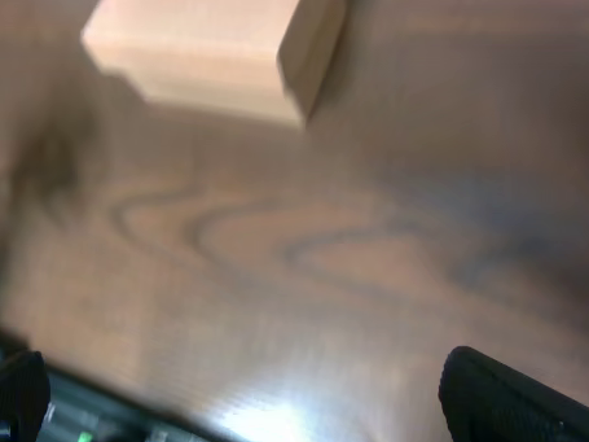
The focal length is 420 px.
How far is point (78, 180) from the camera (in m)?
0.479
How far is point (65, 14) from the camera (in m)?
0.578
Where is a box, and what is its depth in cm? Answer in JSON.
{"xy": [227, 53], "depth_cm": 31.8}
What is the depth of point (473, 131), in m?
0.342
